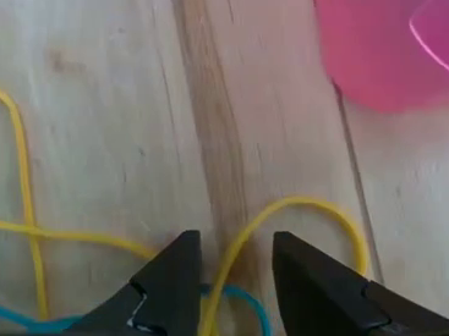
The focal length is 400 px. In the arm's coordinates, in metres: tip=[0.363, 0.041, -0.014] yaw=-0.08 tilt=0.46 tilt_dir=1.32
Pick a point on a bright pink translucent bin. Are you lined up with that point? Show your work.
Bright pink translucent bin: at (444, 36)
Spot straight below the gripper: (244, 251)
Offset right in the image ~ 0.026 m
Offset up in the image ~ 0.040 m
Image right, in the arm's axes = (cos(yaw), sin(yaw)) = (cos(-0.08), sin(-0.08)) = (0.997, -0.080)
Image up, in the arm's axes = (-sin(yaw), cos(yaw)) = (0.080, 0.997)
Move = offset right * image right + offset up * image up = 0.026 * (0.997, -0.080) + 0.040 * (0.080, 0.997) = (0.029, 0.038) m
New position = tip + move = (0.363, 0.041) + (0.029, 0.038) = (0.392, 0.079) m
Length of the move = sqrt(0.029**2 + 0.038**2) = 0.048 m
Lined up (within 0.02 m)? 0.048 >= 0.02, so no
